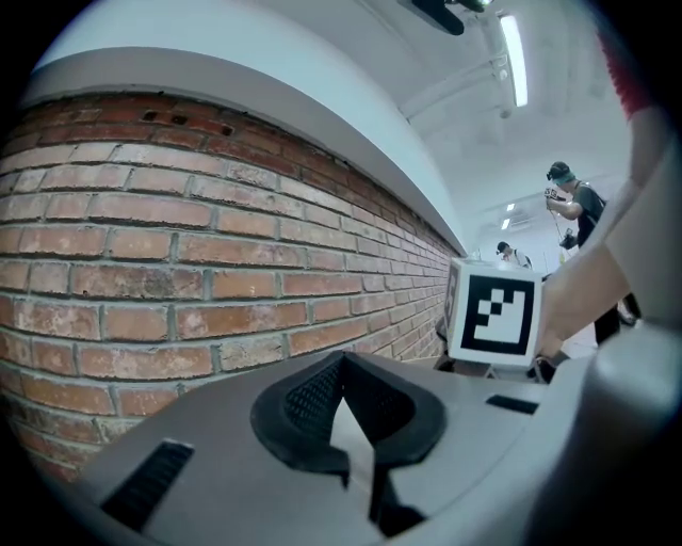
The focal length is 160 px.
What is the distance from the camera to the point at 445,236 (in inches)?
52.23

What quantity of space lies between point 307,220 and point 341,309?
23.6 cm

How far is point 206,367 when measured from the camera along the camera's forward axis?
185 mm

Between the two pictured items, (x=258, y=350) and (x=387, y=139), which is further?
(x=387, y=139)

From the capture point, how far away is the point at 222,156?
9.76 inches

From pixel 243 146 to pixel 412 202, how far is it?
772 millimetres

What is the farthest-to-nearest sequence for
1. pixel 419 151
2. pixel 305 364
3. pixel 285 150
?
pixel 419 151, pixel 285 150, pixel 305 364

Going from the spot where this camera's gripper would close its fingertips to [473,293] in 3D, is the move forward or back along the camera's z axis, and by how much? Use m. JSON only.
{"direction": "back", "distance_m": 0.018}

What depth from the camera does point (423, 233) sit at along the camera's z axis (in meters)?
1.020

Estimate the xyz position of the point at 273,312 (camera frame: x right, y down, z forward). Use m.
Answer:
(-0.126, 0.074, 0.282)

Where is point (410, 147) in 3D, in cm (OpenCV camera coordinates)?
(45.9, -83.1, 85.6)

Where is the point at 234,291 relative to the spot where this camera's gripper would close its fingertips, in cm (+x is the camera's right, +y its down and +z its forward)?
(-18.7, -2.2, 13.3)

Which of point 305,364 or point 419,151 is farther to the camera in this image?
point 419,151

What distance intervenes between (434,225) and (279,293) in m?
1.203

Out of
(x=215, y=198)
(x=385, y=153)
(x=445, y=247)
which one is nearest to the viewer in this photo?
(x=215, y=198)

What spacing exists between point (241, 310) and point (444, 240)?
5.870 ft

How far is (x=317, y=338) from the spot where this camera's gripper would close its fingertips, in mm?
248

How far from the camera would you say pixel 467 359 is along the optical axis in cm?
8.7

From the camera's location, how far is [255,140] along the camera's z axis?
0.303 meters

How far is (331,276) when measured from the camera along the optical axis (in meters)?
0.395

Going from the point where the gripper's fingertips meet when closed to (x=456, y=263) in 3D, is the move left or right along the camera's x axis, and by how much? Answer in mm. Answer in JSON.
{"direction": "right", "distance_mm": 81}

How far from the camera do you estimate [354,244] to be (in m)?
0.479

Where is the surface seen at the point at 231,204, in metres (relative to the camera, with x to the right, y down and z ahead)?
(-0.208, -0.132, 0.258)

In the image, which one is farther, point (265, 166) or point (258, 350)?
point (265, 166)

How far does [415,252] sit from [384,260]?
35.5 cm

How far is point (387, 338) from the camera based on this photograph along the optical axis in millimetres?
511

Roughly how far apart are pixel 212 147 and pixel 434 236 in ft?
4.767
